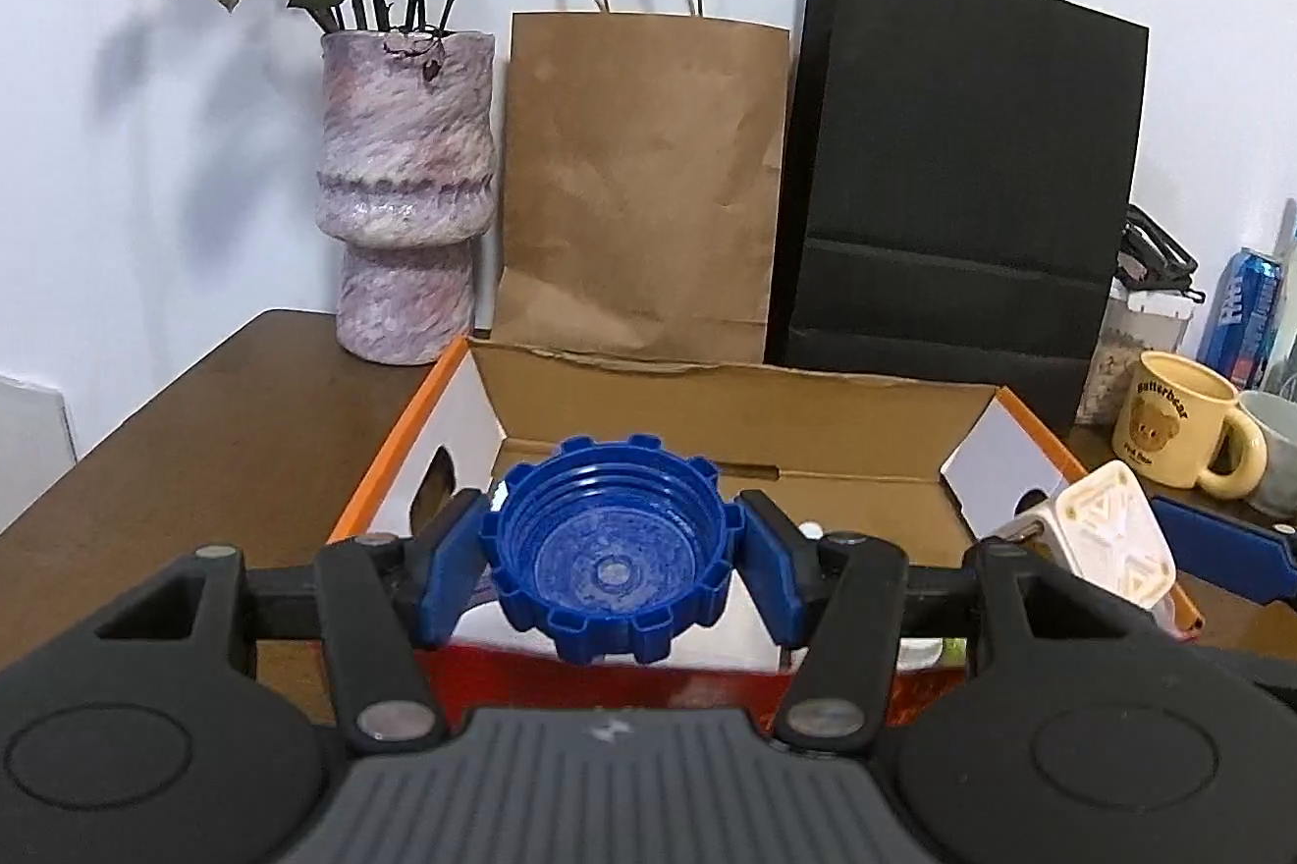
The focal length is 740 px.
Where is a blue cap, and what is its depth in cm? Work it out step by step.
Pixel: (611, 555)
Edges: (484, 547), (737, 551)
Size in the image = √((737 - 484)² + (551 - 547)²) = 253 px
True size ≈ 4.9 cm
Depth = focal length × true size / size in the image = 740 × 4.9 / 253 = 14.3 cm
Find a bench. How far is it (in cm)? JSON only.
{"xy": [206, 447], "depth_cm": 39.9}
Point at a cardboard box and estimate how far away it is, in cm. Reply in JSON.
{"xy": [746, 398], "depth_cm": 41.9}
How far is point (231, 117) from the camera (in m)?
0.589
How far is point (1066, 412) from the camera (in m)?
0.504
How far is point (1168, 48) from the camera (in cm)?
50.2
